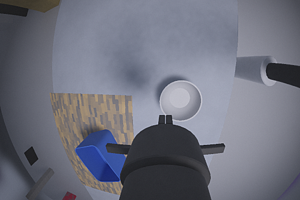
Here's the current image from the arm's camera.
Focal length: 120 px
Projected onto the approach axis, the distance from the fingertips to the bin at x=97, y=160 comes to 0.10m.
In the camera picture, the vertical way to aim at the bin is down.
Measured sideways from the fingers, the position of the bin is 0.23m to the left.
